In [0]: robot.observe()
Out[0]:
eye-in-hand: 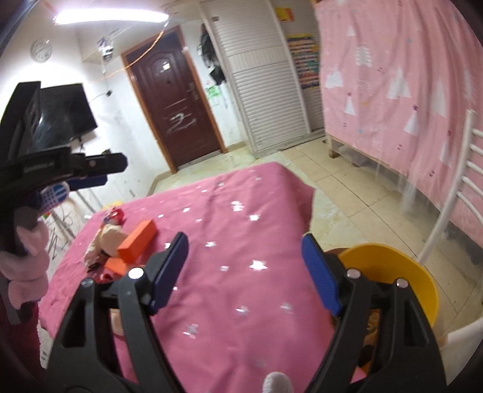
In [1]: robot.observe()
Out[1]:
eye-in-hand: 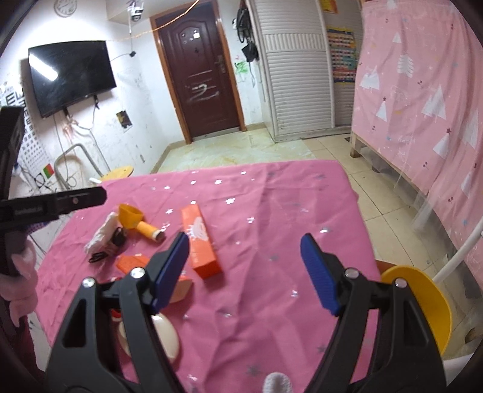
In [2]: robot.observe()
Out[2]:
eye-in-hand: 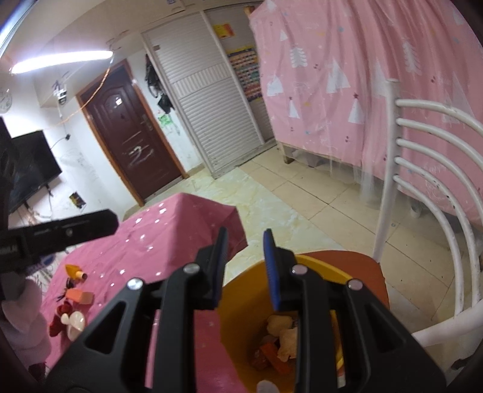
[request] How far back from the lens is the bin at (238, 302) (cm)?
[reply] 29
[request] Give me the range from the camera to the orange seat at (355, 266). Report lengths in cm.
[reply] 39
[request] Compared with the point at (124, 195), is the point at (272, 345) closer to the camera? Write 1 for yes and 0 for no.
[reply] 1
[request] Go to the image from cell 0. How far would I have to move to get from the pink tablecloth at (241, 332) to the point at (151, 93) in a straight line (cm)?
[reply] 278
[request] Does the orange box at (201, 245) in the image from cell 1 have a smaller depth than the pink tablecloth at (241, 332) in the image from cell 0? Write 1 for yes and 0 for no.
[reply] 0
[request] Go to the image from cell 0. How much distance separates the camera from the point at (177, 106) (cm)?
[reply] 228
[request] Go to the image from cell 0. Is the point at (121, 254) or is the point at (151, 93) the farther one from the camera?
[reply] point at (151, 93)
